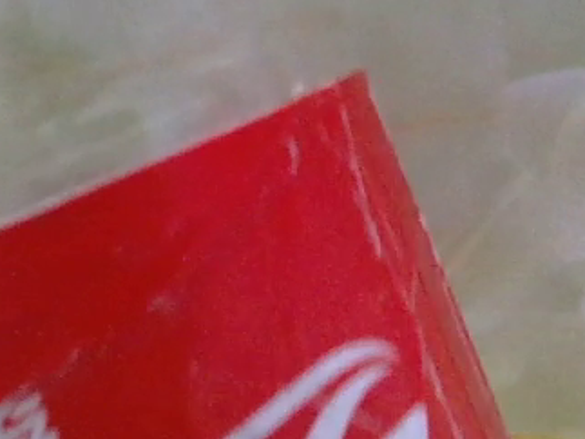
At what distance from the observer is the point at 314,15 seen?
9.7 cm

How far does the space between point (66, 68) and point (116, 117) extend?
0.010m

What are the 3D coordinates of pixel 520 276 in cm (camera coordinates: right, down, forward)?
(3.2, 0.8, 10.4)

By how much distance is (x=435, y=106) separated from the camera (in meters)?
0.099

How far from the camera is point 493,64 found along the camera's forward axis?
0.098m

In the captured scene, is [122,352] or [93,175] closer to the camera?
[122,352]

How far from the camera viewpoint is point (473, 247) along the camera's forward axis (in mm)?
103

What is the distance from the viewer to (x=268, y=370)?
0.062 m

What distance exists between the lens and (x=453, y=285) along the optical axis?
10.3 centimetres

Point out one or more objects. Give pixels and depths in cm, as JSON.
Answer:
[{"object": "red-labelled bottle", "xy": [151, 419], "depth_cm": 5.7}]

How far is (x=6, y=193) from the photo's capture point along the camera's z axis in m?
0.100

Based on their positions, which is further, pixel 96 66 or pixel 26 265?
pixel 96 66

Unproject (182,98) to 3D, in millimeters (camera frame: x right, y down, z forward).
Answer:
(-16, -17, 98)

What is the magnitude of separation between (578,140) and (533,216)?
0.012 metres

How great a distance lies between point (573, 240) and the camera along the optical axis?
0.337 feet

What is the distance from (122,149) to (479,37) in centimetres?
5.1
